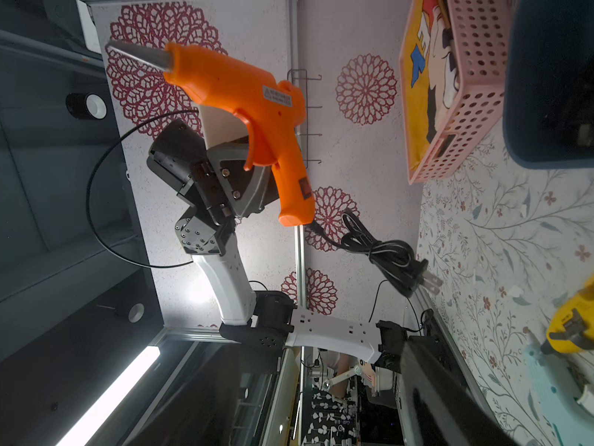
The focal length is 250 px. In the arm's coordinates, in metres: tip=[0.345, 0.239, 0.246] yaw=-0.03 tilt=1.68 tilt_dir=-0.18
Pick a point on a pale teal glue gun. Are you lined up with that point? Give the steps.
Pale teal glue gun: at (577, 412)
Where the gripper would land, going straight down: (322, 360)
Error right in the image ≈ 0.106 m
Error up in the image ≈ 0.136 m (measured parallel to the ground, though from here the point appears below the landing spot)
Image right, in the arm's axes = (cos(yaw), sin(yaw)) = (cos(-0.03), sin(-0.03)) = (1.000, -0.030)
Image up, in the arm's axes = (-sin(yaw), cos(yaw)) = (0.030, 1.000)
Move = error right · image right + error up · image up = 0.106 · (1.000, -0.030) + 0.136 · (0.030, 1.000) = (0.110, 0.133) m
Goal = tip + move = (0.345, 0.239) + (0.110, 0.133) = (0.455, 0.372) m
Length of the move = √(0.110² + 0.133²) = 0.173 m
Lined up (within 0.02 m)? 0.173 ≥ 0.02, so no
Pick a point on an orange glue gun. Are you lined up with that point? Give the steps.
Orange glue gun: at (220, 82)
Where the gripper would land, going straight down: (322, 360)
Error right in the image ≈ 0.096 m (measured parallel to the ground, though from here the point appears left of the landing spot)
Error up in the image ≈ -0.105 m (measured parallel to the ground, though from here the point appears above the landing spot)
Image right, in the arm's axes = (cos(yaw), sin(yaw)) = (cos(-0.03), sin(-0.03)) = (1.000, -0.030)
Image up, in the arm's axes = (-sin(yaw), cos(yaw)) = (0.030, 1.000)
Move = error right · image right + error up · image up = 0.096 · (1.000, -0.030) + (-0.105) · (0.030, 1.000) = (0.093, -0.108) m
Goal = tip + move = (0.345, 0.239) + (0.093, -0.108) = (0.438, 0.131) m
Length of the move = √(0.093² + (-0.108)²) = 0.143 m
Lined up (within 0.02 m)? 0.143 ≥ 0.02, so no
